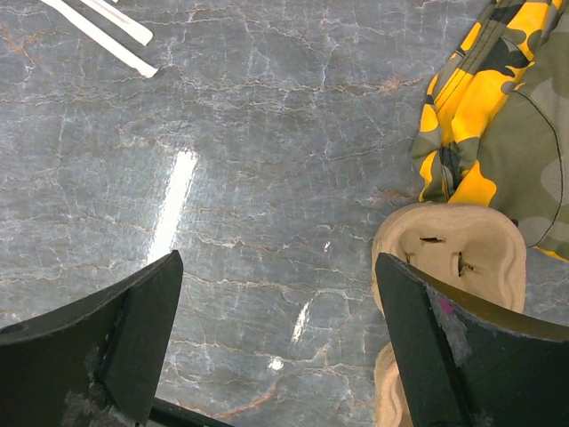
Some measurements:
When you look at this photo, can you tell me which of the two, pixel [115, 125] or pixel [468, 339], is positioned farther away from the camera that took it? Pixel [115, 125].
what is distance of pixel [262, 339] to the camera Approximately 0.347 m.
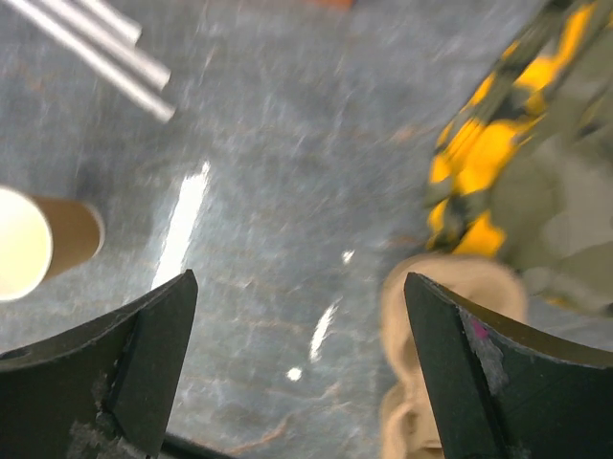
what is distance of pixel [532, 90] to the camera Approximately 0.328 m.
